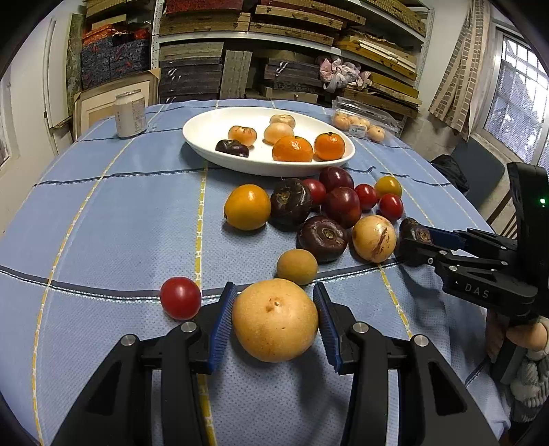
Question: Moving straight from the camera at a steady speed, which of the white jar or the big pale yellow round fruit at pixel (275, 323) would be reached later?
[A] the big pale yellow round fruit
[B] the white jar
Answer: B

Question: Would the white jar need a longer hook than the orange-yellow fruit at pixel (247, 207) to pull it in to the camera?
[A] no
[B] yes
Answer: B

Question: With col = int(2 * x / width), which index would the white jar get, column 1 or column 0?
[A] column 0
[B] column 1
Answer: A

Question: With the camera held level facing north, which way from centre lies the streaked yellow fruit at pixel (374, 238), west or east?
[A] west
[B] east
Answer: B

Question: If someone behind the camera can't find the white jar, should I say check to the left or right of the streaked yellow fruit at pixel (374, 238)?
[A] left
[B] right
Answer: A

